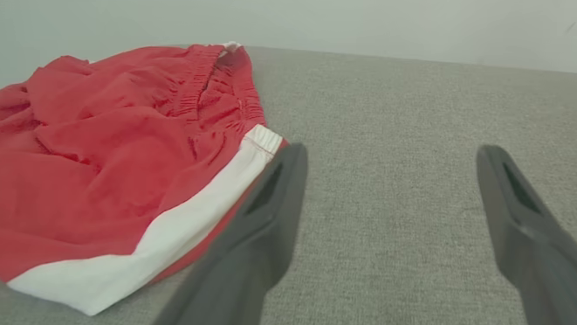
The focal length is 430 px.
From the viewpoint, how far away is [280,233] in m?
0.088

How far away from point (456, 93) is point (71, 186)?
0.948ft

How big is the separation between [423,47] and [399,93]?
278 mm

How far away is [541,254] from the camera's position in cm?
6.6

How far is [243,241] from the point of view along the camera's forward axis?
0.082 meters

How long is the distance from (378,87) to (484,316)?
0.224 meters

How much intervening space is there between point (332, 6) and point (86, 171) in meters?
0.428

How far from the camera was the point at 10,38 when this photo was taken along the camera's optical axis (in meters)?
0.726

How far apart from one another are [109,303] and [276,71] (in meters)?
0.255

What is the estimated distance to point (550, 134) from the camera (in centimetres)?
29.0

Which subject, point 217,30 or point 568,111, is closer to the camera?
point 568,111

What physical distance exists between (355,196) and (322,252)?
0.146ft

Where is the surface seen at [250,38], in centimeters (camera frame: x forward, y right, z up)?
(64.2, -5.3, 18.4)

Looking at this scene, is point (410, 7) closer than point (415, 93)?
No

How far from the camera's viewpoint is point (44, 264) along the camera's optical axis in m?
0.219

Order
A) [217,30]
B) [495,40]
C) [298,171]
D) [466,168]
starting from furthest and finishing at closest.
[217,30] > [495,40] > [466,168] > [298,171]

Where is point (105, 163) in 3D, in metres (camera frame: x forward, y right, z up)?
(0.280, -0.107, 0.000)

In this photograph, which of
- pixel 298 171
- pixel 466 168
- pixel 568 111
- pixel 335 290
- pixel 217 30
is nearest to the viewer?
pixel 298 171

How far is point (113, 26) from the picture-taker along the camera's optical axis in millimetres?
679

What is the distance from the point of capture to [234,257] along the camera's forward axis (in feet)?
0.259

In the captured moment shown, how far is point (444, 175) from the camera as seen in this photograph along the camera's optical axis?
262 millimetres

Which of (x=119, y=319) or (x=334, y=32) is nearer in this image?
(x=119, y=319)

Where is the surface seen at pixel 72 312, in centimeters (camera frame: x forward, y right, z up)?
(22.1, -9.9, -6.9)
